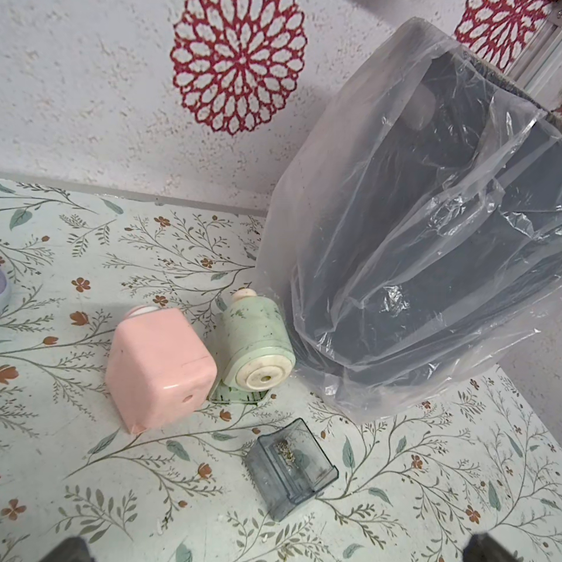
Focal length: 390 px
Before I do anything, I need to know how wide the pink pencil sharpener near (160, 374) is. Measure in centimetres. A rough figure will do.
around 8 centimetres
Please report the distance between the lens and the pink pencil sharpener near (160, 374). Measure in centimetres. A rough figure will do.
around 26 centimetres
